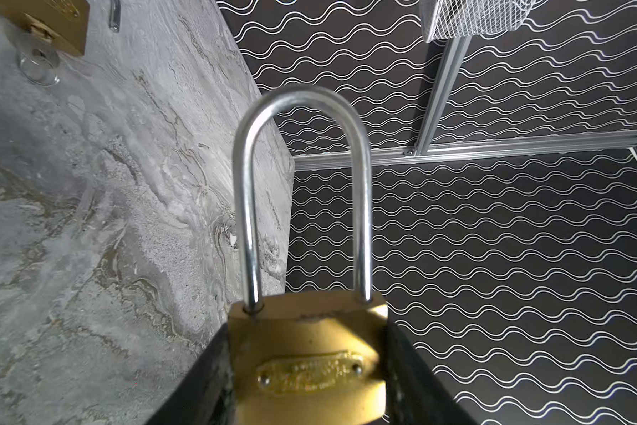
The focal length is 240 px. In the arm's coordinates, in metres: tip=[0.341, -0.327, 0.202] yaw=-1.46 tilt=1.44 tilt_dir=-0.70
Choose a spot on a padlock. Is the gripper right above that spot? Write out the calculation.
Padlock: pixel (310, 370)
Where the gripper would land: (311, 339)
Error right in the picture ≈ -0.007 m
Error up in the picture ≈ -0.007 m
Picture right, in the arm's axes = (cos(yaw), sin(yaw)) = (cos(-1.46), sin(-1.46)) = (0.111, -0.994)
Picture up, in the arm's axes = (-sin(yaw), cos(yaw)) = (0.994, 0.111)
Move = error right * picture right + error up * picture up = -0.007 * (0.111, -0.994) + (-0.007) * (0.994, 0.111) = (-0.008, 0.006) m
Target = tip + move = (0.341, -0.327) + (-0.008, 0.006) = (0.333, -0.321) m
Distance to move = sqrt((-0.008)^2 + 0.006^2) = 0.010 m
Lined up (within 0.02 m)? 0.010 < 0.02, so yes
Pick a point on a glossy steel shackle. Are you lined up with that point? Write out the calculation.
Glossy steel shackle: pixel (248, 222)
Where the gripper would land: (311, 339)
Error right in the picture ≈ -0.022 m
Error up in the picture ≈ 0.041 m
Picture right, in the arm's axes = (cos(yaw), sin(yaw)) = (cos(-1.46), sin(-1.46)) = (0.111, -0.994)
Picture up, in the arm's axes = (-sin(yaw), cos(yaw)) = (0.994, 0.111)
Move = error right * picture right + error up * picture up = -0.022 * (0.111, -0.994) + 0.041 * (0.994, 0.111) = (0.038, 0.026) m
Target = tip + move = (0.341, -0.327) + (0.038, 0.026) = (0.379, -0.301) m
Distance to move = sqrt(0.038^2 + 0.026^2) = 0.046 m
Lined up (within 0.02 m)? 0.046 >= 0.02, so no
